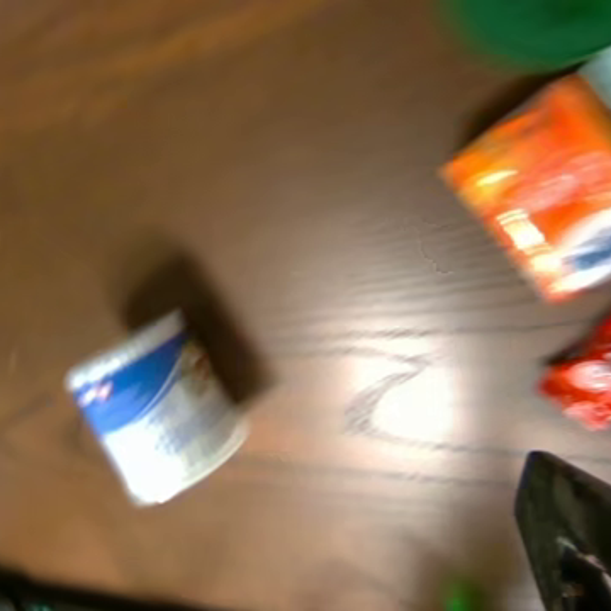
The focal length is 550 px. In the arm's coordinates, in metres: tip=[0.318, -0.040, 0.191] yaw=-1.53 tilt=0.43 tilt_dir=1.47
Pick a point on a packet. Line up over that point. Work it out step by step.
Packet: at (572, 201)
Spot straight below the gripper: (407, 237)
Offset right in the image ≈ 0.062 m
Offset up in the image ≈ 0.028 m
Image right, in the arm's axes = (cos(yaw), sin(yaw)) = (cos(-1.53), sin(-1.53)) = (0.041, -0.999)
Image up, in the arm's axes = (-sin(yaw), cos(yaw)) = (0.999, 0.041)
Move = offset right * image right + offset up * image up = 0.062 * (0.041, -0.999) + 0.028 * (0.999, 0.041) = (0.031, -0.061) m
New position = tip + move = (0.318, -0.040) + (0.031, -0.061) = (0.349, -0.101) m
Length of the move = sqrt(0.031^2 + (-0.061)^2) = 0.068 m
Lined up before the move (within 0.02 m)? 0.068 >= 0.02, so no
